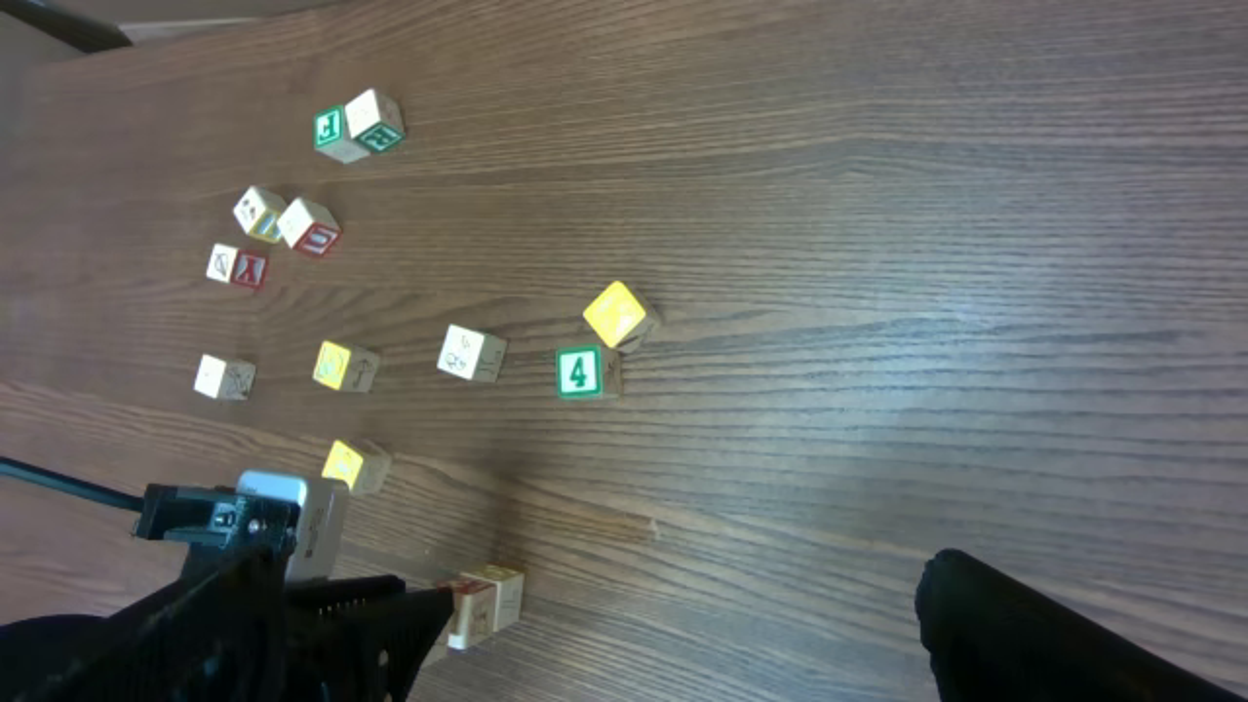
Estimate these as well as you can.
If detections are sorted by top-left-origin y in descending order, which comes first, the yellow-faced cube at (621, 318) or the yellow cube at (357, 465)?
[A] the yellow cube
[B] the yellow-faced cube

[A] the yellow cube

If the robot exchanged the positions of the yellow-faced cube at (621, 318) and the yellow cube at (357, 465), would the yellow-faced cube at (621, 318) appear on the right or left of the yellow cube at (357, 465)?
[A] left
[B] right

[A] left

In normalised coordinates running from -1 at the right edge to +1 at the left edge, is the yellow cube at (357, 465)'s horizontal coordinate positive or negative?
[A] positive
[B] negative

[A] positive

